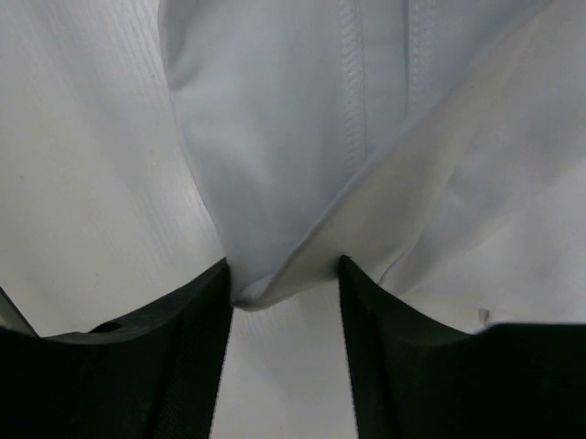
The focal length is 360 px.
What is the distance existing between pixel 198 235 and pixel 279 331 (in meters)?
0.07

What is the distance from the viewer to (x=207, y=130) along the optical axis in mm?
150

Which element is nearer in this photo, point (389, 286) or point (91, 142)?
point (91, 142)

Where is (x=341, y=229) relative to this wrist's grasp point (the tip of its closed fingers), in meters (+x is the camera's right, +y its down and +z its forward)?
(0.024, -0.014, 0.007)

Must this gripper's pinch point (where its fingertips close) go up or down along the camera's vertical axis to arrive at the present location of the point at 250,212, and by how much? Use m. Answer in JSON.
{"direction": "up", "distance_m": 0.021}

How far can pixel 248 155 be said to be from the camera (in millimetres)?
153

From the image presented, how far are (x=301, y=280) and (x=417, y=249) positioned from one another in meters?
0.06

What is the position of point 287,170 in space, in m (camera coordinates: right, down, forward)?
(-0.006, -0.020, 0.156)

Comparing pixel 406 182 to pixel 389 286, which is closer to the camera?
pixel 406 182

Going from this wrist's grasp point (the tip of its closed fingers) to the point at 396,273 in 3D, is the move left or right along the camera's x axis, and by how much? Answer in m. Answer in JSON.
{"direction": "right", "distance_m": 0.052}

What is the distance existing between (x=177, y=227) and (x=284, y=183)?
0.06m

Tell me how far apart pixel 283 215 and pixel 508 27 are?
0.365 ft

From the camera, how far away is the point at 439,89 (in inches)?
5.31

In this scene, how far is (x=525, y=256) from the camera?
16.5 centimetres

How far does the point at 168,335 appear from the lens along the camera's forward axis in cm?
7.6

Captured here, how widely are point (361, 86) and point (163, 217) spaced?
0.11m

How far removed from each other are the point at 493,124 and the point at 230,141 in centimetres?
10.7

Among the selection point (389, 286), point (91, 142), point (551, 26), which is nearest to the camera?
point (551, 26)

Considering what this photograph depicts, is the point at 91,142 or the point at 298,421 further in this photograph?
the point at 298,421

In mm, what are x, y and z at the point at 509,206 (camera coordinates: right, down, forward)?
(91, -5, 156)

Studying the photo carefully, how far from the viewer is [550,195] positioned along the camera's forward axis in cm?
15.1

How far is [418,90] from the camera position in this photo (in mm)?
137

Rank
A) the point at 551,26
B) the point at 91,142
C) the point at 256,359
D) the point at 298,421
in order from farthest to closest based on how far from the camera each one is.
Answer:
the point at 298,421
the point at 256,359
the point at 91,142
the point at 551,26

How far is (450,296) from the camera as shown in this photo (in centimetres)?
18.0

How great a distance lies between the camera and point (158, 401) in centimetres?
7.1

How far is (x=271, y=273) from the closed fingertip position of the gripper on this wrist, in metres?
0.02

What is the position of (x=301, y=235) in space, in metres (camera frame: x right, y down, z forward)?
(0.000, 0.008, 0.164)
